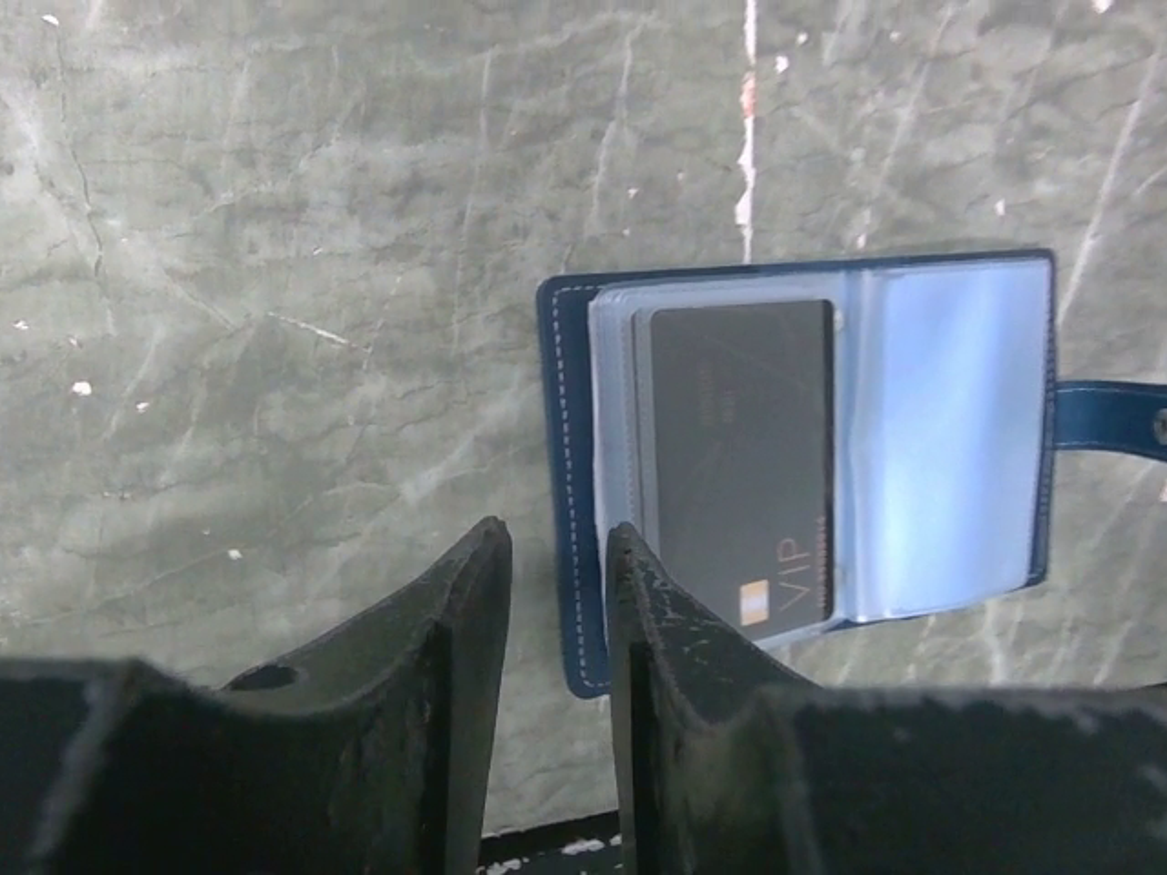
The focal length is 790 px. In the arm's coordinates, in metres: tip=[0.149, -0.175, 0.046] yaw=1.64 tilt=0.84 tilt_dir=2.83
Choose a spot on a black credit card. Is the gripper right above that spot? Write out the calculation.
Black credit card: at (737, 383)
Spot straight below the gripper: (497, 495)
Gap right in the picture ≈ 0.055 m
Gap up in the picture ≈ 0.026 m
Picture right, in the arm's axes = (cos(yaw), sin(yaw)) = (cos(1.64), sin(1.64)) = (-0.069, 0.998)
Picture up, in the arm's axes = (-sin(yaw), cos(yaw)) = (-0.998, -0.069)
Move = gap right × picture right + gap up × picture up = 0.055 × (-0.069, 0.998) + 0.026 × (-0.998, -0.069) = (-0.030, 0.053) m
Target = tip + move = (0.149, -0.175) + (-0.030, 0.053) = (0.119, -0.122) m
Distance to move = √((-0.030)² + 0.053²) = 0.061 m
Lined up (within 0.02 m)? 0.061 ≥ 0.02, so no
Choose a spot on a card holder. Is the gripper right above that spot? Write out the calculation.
Card holder: at (1120, 418)
Spot straight below the gripper: (497, 495)
Gap right in the picture ≈ 0.180 m
Gap up in the picture ≈ 0.016 m
Picture right, in the arm's axes = (cos(yaw), sin(yaw)) = (cos(1.64), sin(1.64)) = (-0.069, 0.998)
Picture up, in the arm's axes = (-sin(yaw), cos(yaw)) = (-0.998, -0.069)
Move = gap right × picture right + gap up × picture up = 0.180 × (-0.069, 0.998) + 0.016 × (-0.998, -0.069) = (-0.028, 0.179) m
Target = tip + move = (0.149, -0.175) + (-0.028, 0.179) = (0.121, 0.004) m
Distance to move = √((-0.028)² + 0.179²) = 0.181 m
Lined up (within 0.02 m)? 0.181 ≥ 0.02, so no
